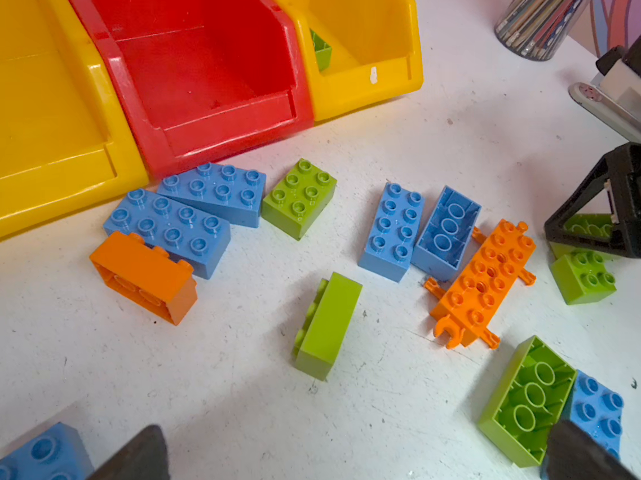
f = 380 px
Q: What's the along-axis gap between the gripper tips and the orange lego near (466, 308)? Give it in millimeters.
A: Around 135 millimeters to go.
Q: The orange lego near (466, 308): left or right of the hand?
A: Right.
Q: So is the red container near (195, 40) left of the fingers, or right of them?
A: Pretty sure it's left.
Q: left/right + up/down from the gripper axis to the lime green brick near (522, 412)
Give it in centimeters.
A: It's 9.9 centimeters to the right and 9.6 centimeters down in the gripper's frame.
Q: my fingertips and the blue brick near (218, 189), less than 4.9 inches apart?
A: No.
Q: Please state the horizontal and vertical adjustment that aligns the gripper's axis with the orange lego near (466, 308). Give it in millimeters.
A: To line the gripper up with the orange lego near (466, 308) in its own frame, it should move 75 millimeters to the right and 63 millimeters down.
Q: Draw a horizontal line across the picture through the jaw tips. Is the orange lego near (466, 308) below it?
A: No.
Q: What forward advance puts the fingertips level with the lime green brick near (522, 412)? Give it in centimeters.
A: 8.8 centimeters forward.
